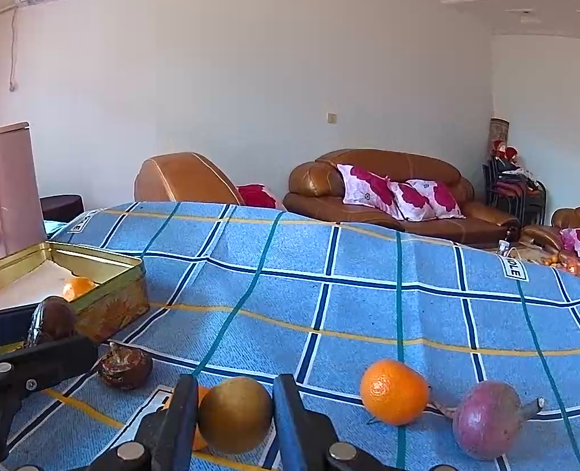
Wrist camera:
So how far away from us is pixel (430,133) in this picture in metres? Digits only.
=> 3.37
I'm wondering how far pixel (1,95) is from pixel (204,149). In metres, please. Digits only.
=> 1.63
what's the real distance pixel (284,121) to pixel (480,194)
In metres, please. Digits only.
=> 2.61
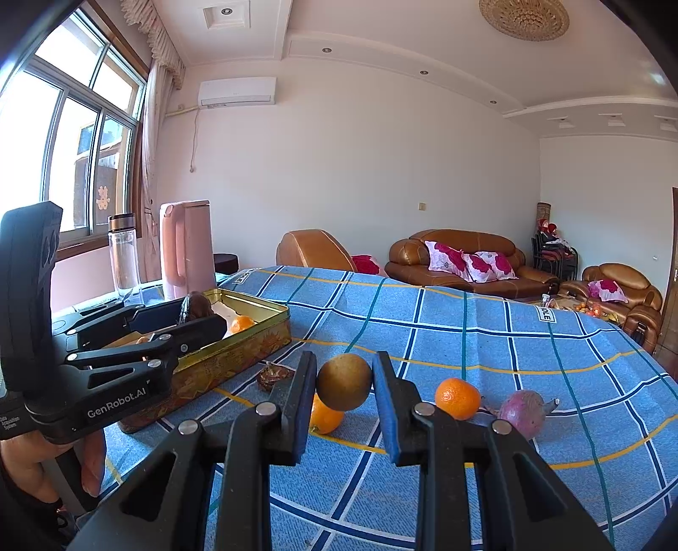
So how far away from us is pixel (365,76) in this picture in metres? Digits only.
=> 2.18
I'm wondering how far pixel (472,109) is from pixel (232,173). In metres, please. Digits only.
=> 3.19
what's the real distance pixel (545,262) to pixel (421,271)
In metres, please. Digits only.
=> 2.26
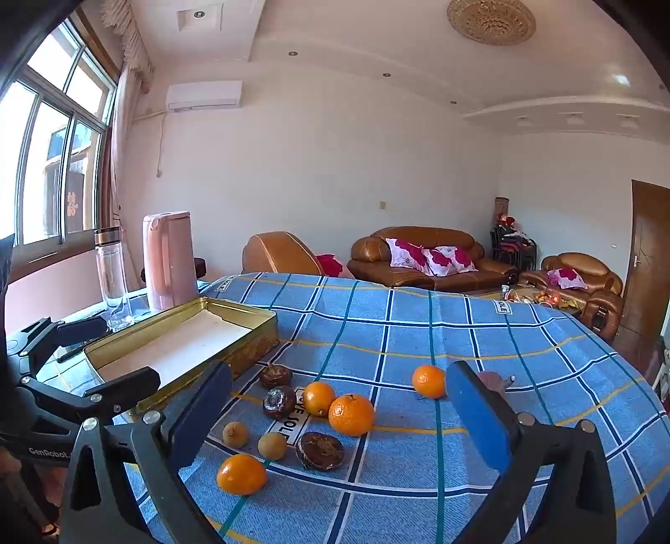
So how far away from us is pixel (235,219) in this picture in metres? Digits only.
=> 2.37
I'm wondering how far pixel (150,379) is from pixel (165,324). In metres, please. Digits only.
=> 0.35
what's the real distance pixel (537,224) to pixel (235,219)
In metres, please. Digits only.
=> 4.27
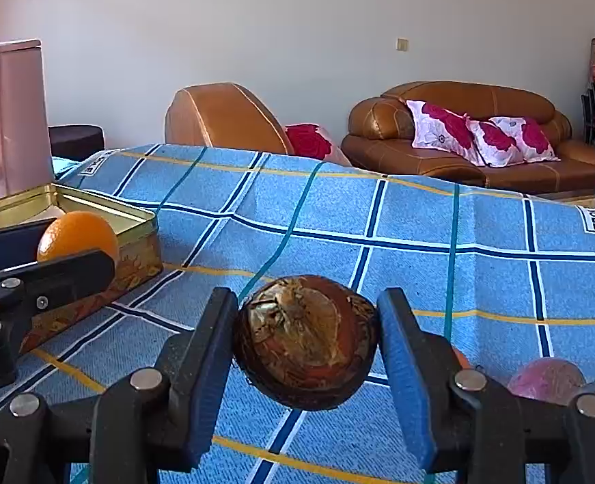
So how far away from us is pixel (535,192) in this picture in metres? Digits only.
=> 2.23
I'm wondering how far pixel (72,420) is from pixel (157,61). In metres, please. Digits only.
=> 2.58
what's the real distance pixel (535,192) to pixel (468,35)
In metres, please. Digits only.
=> 1.42
